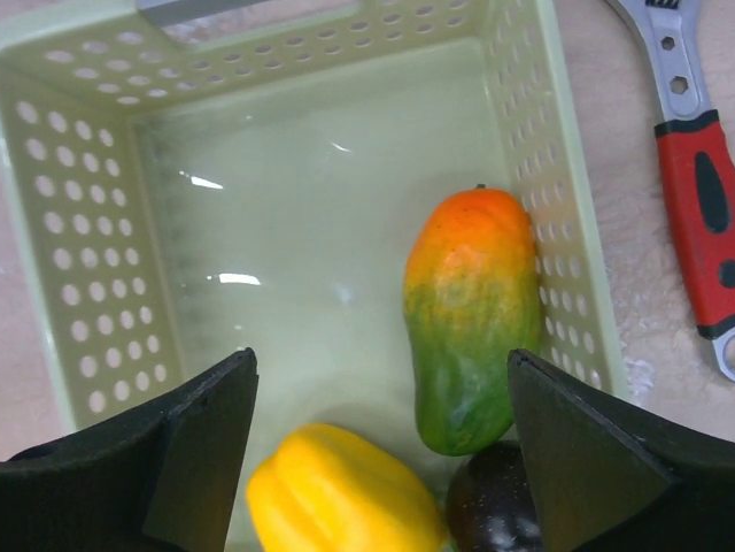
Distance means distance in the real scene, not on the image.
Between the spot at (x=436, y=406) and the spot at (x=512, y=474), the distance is 4 cm.
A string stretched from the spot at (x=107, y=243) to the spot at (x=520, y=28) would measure 20 cm.
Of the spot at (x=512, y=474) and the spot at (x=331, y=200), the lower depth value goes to the spot at (x=512, y=474).
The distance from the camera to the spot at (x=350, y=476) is 21 cm.
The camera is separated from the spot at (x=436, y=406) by 21 cm.
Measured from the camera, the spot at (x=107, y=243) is 23 cm away.
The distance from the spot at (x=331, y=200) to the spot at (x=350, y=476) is 14 cm.
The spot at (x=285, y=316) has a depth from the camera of 27 cm.
